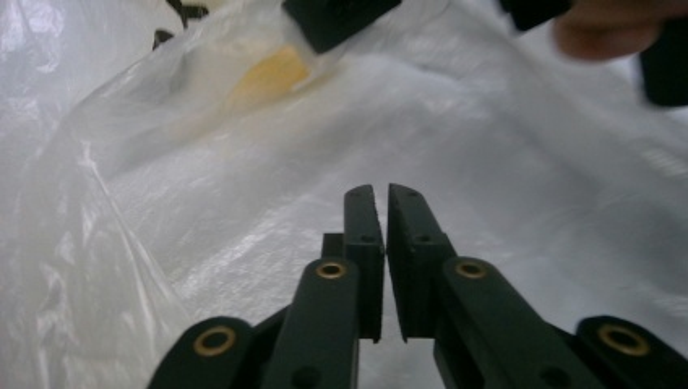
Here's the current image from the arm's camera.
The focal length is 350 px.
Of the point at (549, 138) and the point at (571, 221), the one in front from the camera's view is the point at (571, 221).
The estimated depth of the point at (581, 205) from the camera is 172 mm.
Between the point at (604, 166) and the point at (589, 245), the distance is 58 mm.
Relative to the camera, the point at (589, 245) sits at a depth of 158 mm.
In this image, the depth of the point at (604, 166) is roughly 190 mm.
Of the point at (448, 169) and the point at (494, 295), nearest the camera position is the point at (494, 295).
